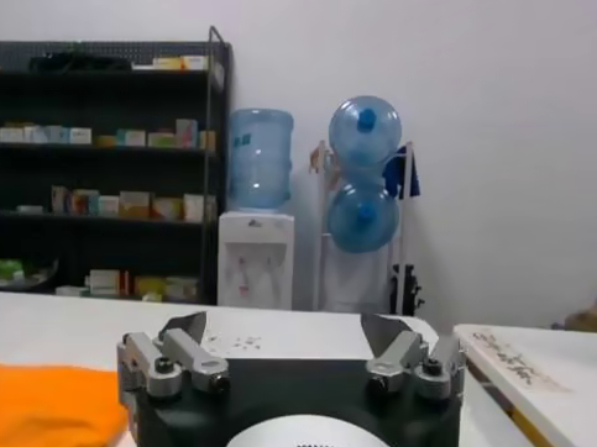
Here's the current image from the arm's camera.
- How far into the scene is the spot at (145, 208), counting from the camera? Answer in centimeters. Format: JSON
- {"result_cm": 183.3}
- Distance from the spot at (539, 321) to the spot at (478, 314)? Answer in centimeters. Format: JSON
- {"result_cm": 27.1}
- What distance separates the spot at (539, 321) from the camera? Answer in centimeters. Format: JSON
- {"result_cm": 195.7}
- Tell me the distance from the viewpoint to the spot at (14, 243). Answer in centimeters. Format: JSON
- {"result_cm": 194.3}
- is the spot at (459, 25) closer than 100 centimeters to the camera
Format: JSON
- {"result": false}
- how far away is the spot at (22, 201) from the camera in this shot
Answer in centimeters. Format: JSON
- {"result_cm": 195.0}
